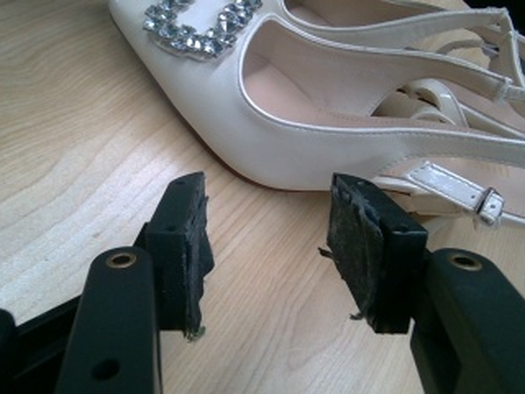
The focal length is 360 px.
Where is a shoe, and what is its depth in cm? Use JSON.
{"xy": [233, 97], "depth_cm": 14.9}
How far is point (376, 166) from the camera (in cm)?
14.5
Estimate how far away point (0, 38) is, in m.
0.160
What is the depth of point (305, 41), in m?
0.173
